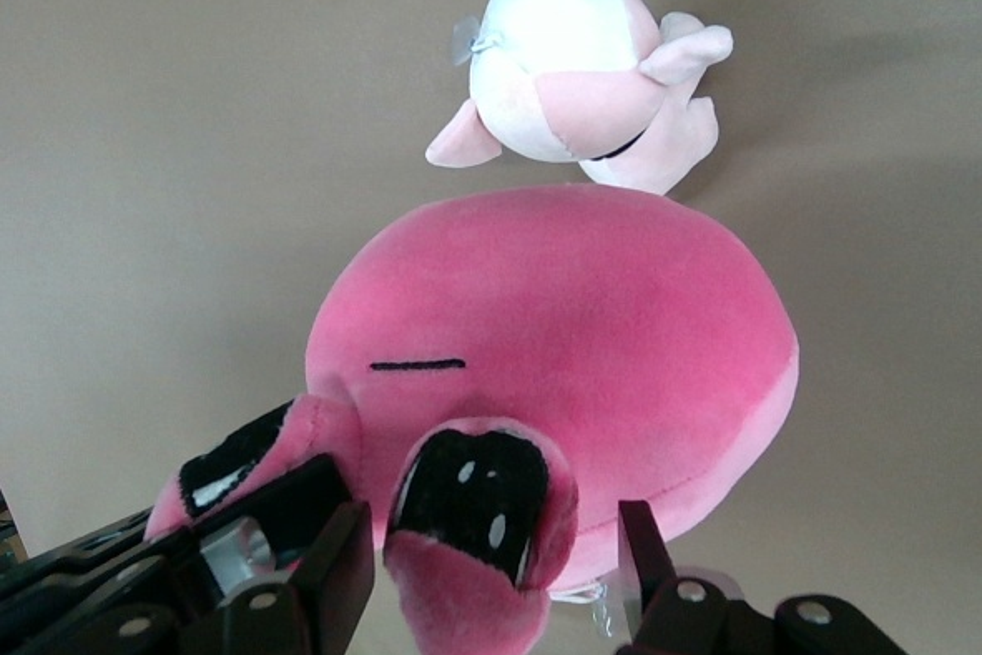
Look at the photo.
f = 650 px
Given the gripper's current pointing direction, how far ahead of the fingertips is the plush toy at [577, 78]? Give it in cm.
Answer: Projected onto the approach axis, the distance from the fingertips to the plush toy at [577, 78] comes to 16.0cm.
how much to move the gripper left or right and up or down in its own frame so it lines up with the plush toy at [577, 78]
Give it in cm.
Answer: The alignment correction needed for the plush toy at [577, 78] in the gripper's own frame is 3.2cm right and 14.5cm up.
